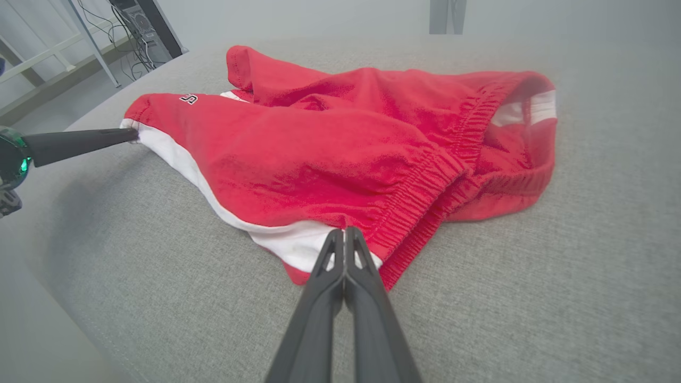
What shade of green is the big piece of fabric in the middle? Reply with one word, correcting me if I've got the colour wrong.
Red

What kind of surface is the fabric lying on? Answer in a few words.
A grey, speckled surface

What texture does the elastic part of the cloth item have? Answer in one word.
Gathered

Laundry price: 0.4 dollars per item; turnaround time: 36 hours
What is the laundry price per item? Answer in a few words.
0.4 dollars per item

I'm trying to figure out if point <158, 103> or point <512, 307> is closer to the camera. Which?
point <512, 307>

